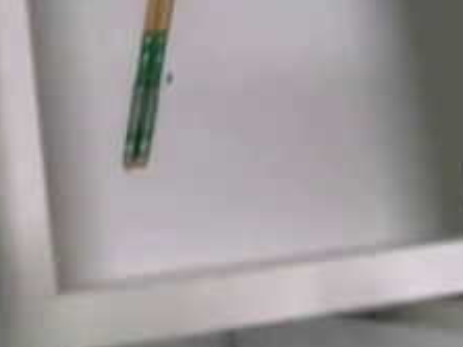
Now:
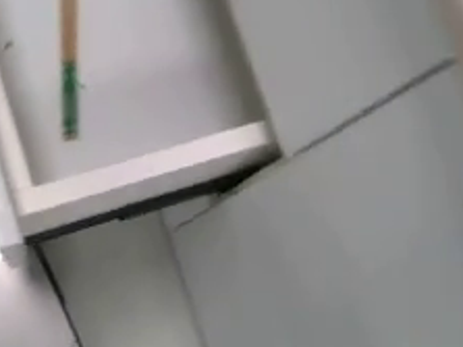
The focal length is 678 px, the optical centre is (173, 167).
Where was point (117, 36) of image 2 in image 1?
[244, 3]
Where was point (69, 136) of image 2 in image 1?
[134, 160]
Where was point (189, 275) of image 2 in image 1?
out of view
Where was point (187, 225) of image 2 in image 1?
hidden
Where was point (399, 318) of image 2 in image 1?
out of view
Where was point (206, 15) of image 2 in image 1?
out of view
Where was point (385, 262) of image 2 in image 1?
out of view
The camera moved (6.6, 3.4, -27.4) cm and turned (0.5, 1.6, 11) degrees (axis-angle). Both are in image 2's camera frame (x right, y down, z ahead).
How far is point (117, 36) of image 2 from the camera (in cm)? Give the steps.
Match in image 1: (244, 3)
Lens distortion: small
Corrected for the turn = (244, 3) rotated by (-0.5, -1.6, -11) degrees = (193, 1)
Disparity in x = 193 - 117 = 76 px
Pixels from centre = 193 - 173 = 20 px
Depth = (focal length * move right - pixels from centre * move ahead) / disparity = (678 * 6.6 - 20 * (-27.4)) / 76 = (4474.8 - (-548)) / 76 = 5022.8 / 76 = 66.1 cm
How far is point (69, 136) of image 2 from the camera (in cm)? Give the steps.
Match in image 1: (134, 160)
Lens distortion: small
Corrected for the turn = (134, 160) rotated by (-0.5, -1.6, -11) degrees = (115, 175)
Disparity in x = 115 - 69 = 46 px
Pixels from centre = 115 - 173 = -58 px
Depth = (focal length * move right - pixels from centre * move ahead) / disparity = (678 * 6.6 - (-58) * (-27.4)) / 46 = (4474.8 - 1589.2) / 46 = 2885.6 / 46 = 62.7 cm
